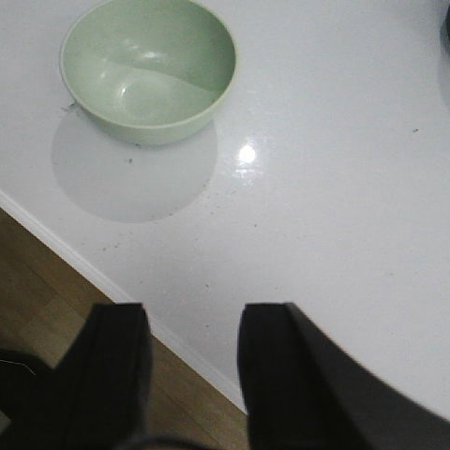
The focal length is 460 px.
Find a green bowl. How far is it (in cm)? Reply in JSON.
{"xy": [147, 65], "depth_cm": 40.6}
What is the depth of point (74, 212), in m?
0.36
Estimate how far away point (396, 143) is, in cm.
39.2
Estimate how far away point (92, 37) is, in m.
0.37
